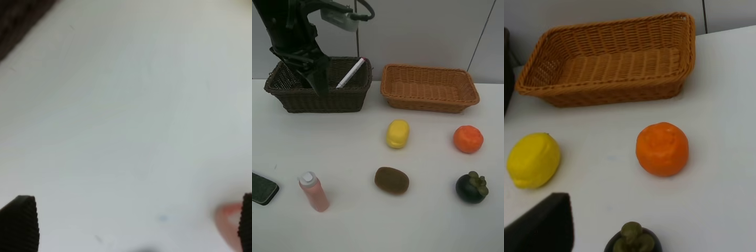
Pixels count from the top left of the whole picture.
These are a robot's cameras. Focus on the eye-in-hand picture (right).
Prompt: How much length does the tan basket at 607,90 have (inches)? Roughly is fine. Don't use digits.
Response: Eleven inches.

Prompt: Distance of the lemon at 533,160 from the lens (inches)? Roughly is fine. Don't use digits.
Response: Seventeen inches.

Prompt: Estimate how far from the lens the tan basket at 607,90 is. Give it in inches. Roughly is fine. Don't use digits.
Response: Twenty inches.

